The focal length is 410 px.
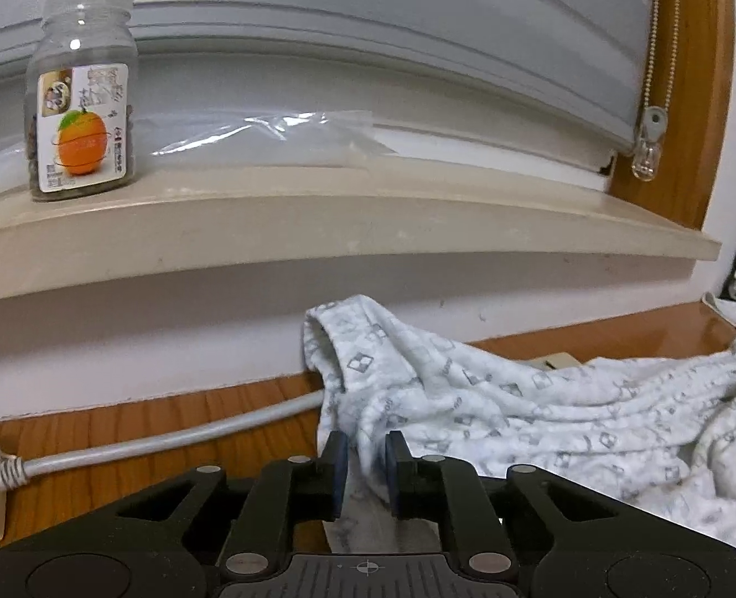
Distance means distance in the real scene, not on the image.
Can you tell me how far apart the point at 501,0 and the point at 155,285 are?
31.3 cm

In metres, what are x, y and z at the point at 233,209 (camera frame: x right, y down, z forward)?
(-0.048, -0.032, 0.139)

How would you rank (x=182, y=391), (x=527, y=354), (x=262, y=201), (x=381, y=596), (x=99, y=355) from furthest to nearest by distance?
(x=527, y=354)
(x=182, y=391)
(x=99, y=355)
(x=262, y=201)
(x=381, y=596)

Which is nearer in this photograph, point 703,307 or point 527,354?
point 527,354

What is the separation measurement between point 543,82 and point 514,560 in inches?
14.11

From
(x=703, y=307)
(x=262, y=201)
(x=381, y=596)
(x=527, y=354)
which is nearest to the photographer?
(x=381, y=596)

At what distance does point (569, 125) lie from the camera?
13.81 inches

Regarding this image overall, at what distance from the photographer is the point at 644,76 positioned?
346 mm

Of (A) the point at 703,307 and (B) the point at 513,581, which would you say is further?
(A) the point at 703,307

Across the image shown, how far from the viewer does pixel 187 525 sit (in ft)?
0.209

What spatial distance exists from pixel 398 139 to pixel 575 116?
0.609 feet

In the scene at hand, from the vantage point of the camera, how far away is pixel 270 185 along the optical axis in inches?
6.15

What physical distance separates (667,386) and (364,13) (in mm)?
306

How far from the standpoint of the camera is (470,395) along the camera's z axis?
177 mm

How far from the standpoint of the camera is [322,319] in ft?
0.641

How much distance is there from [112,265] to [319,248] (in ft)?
0.258

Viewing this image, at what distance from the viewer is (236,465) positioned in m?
0.166

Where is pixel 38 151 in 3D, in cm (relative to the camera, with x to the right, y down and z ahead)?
(-12.2, -5.9, 11.0)

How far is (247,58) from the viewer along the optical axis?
0.211 metres

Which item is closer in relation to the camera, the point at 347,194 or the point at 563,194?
the point at 347,194

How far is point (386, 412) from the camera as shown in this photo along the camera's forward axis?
157 mm

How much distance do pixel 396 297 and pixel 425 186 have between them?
0.240 feet

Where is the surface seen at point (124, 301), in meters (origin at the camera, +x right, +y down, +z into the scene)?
(-0.114, -0.001, 0.170)
